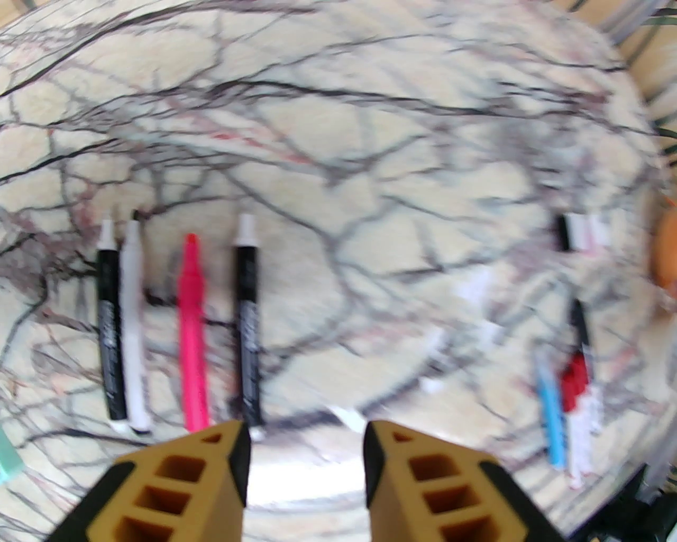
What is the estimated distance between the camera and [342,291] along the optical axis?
0.700ft

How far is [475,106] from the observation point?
0.813ft

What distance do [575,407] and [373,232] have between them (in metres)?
0.237

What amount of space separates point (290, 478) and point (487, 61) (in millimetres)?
383

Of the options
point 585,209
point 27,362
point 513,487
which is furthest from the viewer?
point 585,209

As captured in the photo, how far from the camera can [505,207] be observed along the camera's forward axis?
0.237 m

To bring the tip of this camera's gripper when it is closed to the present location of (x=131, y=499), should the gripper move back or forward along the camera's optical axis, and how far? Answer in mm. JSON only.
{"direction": "back", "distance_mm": 44}

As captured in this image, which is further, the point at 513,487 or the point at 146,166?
the point at 146,166

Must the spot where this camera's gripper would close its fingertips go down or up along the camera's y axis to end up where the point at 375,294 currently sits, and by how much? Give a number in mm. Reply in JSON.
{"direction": "up", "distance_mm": 25}

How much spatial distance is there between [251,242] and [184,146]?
0.080 m

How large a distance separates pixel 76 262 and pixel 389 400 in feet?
0.729

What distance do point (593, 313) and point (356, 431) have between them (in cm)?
24.5

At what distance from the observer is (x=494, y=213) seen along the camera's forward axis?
0.235m

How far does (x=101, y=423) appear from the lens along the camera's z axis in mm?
182

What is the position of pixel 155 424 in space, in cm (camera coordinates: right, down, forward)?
(-9.6, 10.3, 18.8)

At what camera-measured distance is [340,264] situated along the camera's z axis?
8.48 inches

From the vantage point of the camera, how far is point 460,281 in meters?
0.224

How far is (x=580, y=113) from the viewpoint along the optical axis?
27.4cm

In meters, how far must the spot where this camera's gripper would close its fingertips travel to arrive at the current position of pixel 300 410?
0.118

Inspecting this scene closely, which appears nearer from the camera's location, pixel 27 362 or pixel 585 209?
pixel 27 362

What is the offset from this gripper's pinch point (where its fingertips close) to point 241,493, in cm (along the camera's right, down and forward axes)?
(-1.3, 1.7, -1.4)

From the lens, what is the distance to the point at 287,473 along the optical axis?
0.636 feet

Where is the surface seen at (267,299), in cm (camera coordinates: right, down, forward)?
(-2.4, 2.3, 20.7)

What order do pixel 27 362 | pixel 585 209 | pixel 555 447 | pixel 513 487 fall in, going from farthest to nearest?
pixel 585 209, pixel 555 447, pixel 27 362, pixel 513 487

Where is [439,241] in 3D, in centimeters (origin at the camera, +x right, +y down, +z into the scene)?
(8.8, -1.3, 22.6)

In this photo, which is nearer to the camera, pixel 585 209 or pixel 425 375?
pixel 425 375

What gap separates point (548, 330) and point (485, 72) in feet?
0.765
